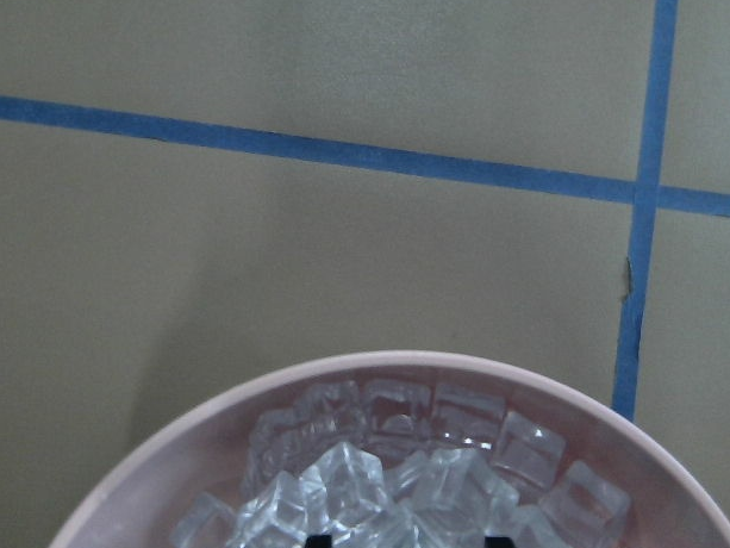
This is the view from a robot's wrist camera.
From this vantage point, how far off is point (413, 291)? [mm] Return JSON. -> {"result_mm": 232}
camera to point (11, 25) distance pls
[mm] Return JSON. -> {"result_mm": 231}
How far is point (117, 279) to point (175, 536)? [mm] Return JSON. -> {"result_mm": 103}
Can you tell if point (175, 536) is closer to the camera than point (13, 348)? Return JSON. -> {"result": true}
